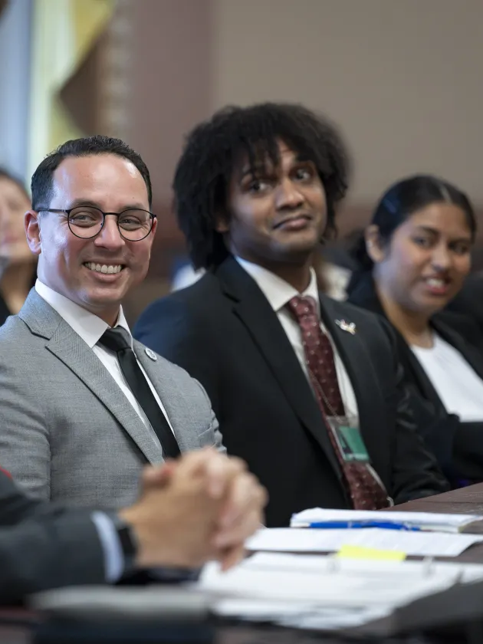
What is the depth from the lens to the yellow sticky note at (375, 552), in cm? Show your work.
Opposite edges: (338, 551), (406, 556)
True size across the line of sight ≈ 8.5 cm
Apparent size = √((406 − 338)² + (556 − 551)²) = 68 px
Focal length ≈ 2470 px
Depth = focal length × true size / apparent size = 2470 × 8.5 / 68 = 308.8 cm
